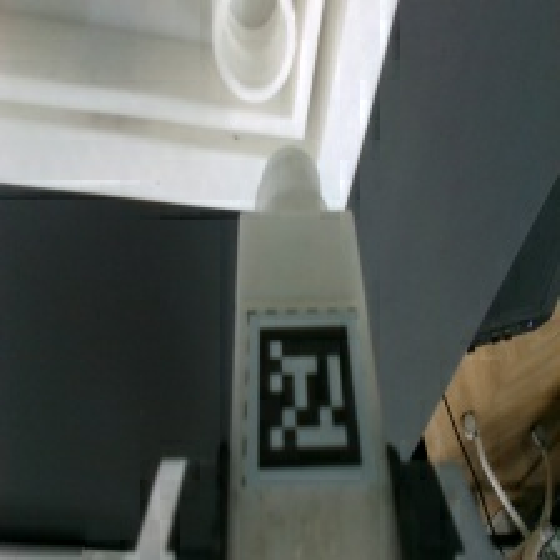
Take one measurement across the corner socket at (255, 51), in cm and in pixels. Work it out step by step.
Physical span ≈ 3.2 cm
Edge pixels: (213, 51), (293, 51)
Apparent span = 293 - 213 = 80 px
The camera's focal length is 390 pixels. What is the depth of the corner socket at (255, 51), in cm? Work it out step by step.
Distance = focal length × physical span / apparent span = 390 × 3.2 / 80 = 15.6 cm
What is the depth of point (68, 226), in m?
0.22
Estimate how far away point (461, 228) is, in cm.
26.6
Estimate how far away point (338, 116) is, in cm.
17.7
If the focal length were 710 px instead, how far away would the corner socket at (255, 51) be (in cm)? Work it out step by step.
Distance = focal length × physical span / apparent span = 710 × 3.2 / 80 = 28.4 cm
